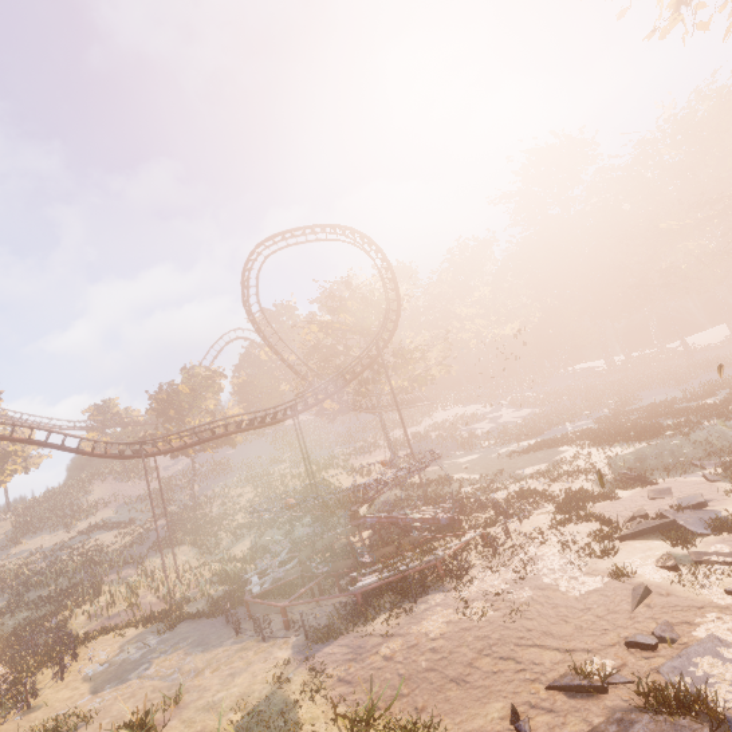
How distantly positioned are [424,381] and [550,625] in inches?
1268

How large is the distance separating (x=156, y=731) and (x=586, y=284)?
6828 centimetres

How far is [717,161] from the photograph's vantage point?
61.1 meters

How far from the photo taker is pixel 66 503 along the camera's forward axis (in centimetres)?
5698

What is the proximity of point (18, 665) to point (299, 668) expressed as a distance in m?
20.2

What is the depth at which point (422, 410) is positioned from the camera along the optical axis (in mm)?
78920

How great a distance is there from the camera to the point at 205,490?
54.2 m

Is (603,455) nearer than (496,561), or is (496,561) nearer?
(496,561)

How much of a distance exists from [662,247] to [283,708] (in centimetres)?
7049

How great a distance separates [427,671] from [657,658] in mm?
5084

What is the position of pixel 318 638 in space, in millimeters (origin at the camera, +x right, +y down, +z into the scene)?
(-1582, 8833, 14215)

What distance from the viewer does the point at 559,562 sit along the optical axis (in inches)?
590

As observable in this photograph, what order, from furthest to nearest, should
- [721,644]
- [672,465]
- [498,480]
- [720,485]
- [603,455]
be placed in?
[498,480], [603,455], [672,465], [720,485], [721,644]

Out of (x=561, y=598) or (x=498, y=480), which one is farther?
(x=498, y=480)

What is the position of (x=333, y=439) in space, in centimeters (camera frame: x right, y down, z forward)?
(-545, 1168, 6939)

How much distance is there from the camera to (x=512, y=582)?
47.0ft

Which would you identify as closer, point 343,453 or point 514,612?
point 514,612

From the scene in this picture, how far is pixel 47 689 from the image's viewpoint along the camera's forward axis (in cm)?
1699

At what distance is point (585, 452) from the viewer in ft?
95.9

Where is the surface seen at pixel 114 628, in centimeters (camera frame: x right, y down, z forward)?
(-1343, 1392, 2279)

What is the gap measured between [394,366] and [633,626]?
31.6 metres

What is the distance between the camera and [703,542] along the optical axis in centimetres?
1412

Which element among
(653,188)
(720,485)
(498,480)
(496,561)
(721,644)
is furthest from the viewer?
(653,188)
